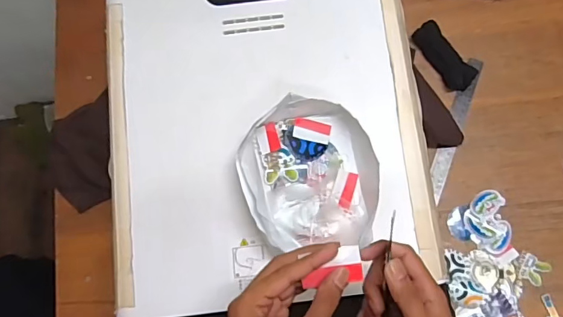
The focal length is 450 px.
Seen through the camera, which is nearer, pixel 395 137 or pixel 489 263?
pixel 395 137

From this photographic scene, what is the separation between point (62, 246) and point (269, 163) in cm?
39.2

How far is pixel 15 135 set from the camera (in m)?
1.664

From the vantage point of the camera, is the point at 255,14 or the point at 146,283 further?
the point at 255,14

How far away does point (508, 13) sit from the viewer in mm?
777

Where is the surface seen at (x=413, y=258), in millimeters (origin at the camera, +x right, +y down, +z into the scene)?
(120, 90, 399)

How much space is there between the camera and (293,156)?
56.1 cm

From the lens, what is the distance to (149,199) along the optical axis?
57.9 centimetres

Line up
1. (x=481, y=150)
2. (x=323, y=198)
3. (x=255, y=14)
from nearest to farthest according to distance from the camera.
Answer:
(x=323, y=198) → (x=255, y=14) → (x=481, y=150)

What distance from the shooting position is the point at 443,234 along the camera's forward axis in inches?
27.82

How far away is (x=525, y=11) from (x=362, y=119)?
42.6 centimetres

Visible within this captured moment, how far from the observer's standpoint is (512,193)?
70.9 centimetres

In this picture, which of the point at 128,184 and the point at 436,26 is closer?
the point at 128,184

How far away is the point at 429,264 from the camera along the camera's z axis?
53.4 centimetres

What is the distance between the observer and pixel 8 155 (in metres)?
1.666

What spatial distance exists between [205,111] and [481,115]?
455mm

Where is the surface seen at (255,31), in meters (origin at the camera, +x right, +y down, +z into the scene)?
(-0.034, -0.170, 0.624)

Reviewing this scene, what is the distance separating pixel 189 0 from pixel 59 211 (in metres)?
0.390

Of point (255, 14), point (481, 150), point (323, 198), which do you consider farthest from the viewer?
point (481, 150)

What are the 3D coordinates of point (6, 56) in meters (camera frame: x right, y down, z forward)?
(-0.984, -0.362, 1.724)

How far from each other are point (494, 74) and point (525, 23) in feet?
0.369

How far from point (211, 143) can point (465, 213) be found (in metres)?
0.410

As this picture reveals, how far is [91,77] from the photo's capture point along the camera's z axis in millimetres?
823
